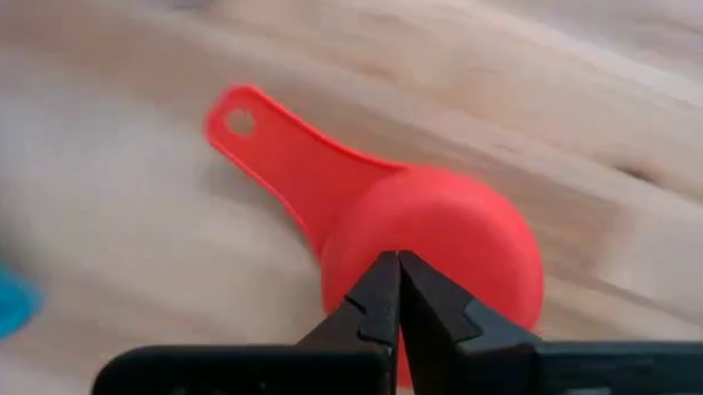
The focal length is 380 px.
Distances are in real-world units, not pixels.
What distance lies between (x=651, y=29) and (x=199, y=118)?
0.627 feet

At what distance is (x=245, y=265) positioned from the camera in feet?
0.530

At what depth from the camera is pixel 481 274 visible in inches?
4.99

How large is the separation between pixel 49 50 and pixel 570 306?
0.248 meters

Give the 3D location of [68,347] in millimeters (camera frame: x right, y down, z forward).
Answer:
(-125, 66, 167)

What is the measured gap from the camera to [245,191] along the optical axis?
6.33 inches

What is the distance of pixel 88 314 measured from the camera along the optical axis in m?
0.166

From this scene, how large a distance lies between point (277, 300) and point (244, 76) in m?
0.096

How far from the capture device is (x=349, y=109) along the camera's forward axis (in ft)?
0.516

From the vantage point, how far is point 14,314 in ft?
0.535

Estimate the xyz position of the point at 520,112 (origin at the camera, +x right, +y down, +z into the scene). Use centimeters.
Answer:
(7.0, -3.5, 15.3)

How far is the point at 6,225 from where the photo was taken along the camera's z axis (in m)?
0.168

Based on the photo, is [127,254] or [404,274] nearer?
[404,274]

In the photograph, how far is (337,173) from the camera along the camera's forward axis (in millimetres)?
154

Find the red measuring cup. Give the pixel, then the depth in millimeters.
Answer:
(451, 243), 127 millimeters

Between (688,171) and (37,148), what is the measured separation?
0.277m
